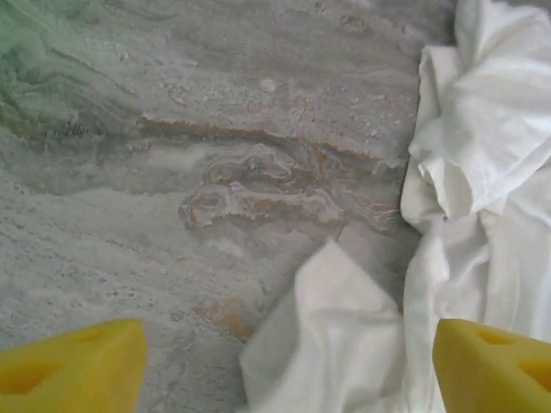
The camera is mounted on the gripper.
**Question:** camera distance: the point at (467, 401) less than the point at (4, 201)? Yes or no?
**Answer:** Yes.

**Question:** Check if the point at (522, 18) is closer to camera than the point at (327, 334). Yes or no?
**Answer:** No.

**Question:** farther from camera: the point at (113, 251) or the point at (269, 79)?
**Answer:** point at (269, 79)

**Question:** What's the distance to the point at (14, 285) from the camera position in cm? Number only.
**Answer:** 20.5

